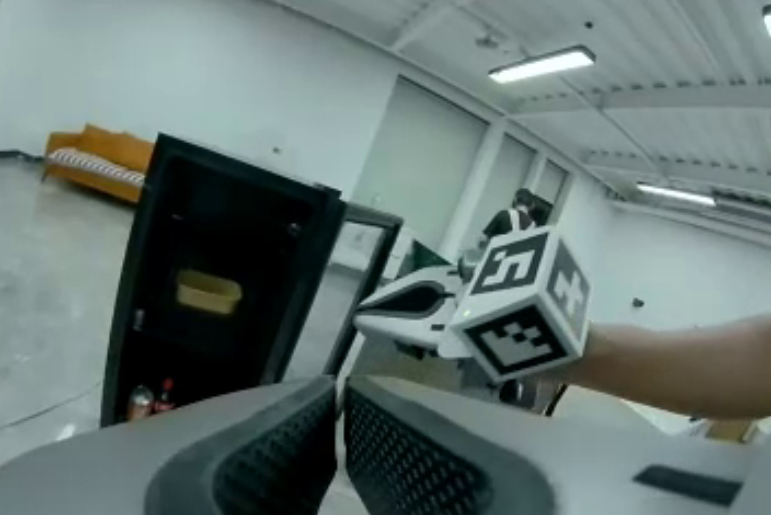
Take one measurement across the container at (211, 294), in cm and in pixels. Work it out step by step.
True size ≈ 16.7 cm
Edge pixels: (176, 285), (240, 301)
Size in the image = √((240 − 176)² + (301 − 285)²) = 66 px
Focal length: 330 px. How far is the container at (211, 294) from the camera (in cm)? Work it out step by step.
Depth = focal length × true size ÷ size in the image = 330 × 16.7 ÷ 66 = 83.5 cm
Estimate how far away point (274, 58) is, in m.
3.70
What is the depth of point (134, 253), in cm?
63.6
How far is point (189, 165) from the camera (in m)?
0.67
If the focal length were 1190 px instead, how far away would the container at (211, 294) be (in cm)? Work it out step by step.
Depth = focal length × true size ÷ size in the image = 1190 × 16.7 ÷ 66 = 301.1 cm
